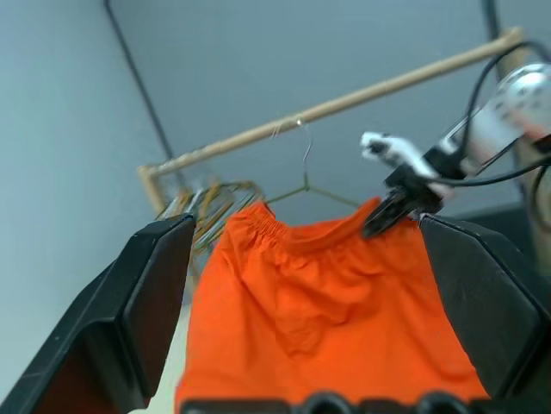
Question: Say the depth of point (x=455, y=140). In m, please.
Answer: 0.383 m

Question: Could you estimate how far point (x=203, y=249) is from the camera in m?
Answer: 0.710 m

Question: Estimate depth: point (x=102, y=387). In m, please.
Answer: 0.065 m

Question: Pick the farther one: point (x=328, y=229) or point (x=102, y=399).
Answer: Point (x=328, y=229)

